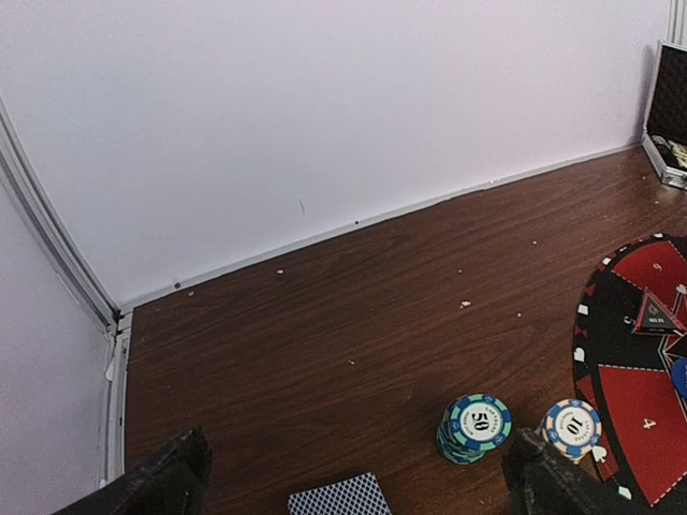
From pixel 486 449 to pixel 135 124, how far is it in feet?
1.428

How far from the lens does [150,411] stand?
29.2 cm

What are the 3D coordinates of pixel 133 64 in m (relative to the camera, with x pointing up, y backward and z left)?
(0.209, -0.285, 0.226)

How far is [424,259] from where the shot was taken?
15.97 inches

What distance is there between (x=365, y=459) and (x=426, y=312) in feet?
0.510

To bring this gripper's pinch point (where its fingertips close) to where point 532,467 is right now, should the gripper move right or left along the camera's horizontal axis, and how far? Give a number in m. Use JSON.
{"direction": "right", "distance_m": 0.044}

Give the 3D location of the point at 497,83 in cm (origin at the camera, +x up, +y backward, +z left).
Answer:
(26.2, -44.0, -20.4)

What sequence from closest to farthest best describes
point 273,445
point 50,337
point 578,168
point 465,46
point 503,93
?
point 273,445
point 50,337
point 465,46
point 503,93
point 578,168

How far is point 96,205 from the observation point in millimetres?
354

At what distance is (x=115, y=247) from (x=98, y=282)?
0.202ft

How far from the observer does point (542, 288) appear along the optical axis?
0.346 m

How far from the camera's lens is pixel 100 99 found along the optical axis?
11.41 inches

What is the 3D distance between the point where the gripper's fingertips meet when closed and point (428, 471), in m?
0.175

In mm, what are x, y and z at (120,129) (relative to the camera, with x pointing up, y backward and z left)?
(151, -318, 253)

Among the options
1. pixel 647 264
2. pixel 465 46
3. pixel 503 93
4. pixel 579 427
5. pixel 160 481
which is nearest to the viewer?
pixel 160 481

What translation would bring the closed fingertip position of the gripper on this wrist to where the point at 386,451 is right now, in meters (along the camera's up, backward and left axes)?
(-0.085, -0.155, -0.024)

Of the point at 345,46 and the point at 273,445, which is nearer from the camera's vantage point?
the point at 273,445

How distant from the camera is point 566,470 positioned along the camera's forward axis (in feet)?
0.214

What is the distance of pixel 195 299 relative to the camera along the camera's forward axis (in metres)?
0.404

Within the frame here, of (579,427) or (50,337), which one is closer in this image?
(579,427)

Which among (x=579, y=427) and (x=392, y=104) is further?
(x=392, y=104)

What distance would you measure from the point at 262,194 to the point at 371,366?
25.0cm

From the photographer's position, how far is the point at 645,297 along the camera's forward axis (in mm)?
300

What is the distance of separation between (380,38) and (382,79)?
0.052 meters

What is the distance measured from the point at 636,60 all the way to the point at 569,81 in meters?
0.231

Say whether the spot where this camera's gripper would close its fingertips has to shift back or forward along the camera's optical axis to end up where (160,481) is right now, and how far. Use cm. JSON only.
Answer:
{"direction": "back", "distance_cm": 2.7}

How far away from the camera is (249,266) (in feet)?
1.435
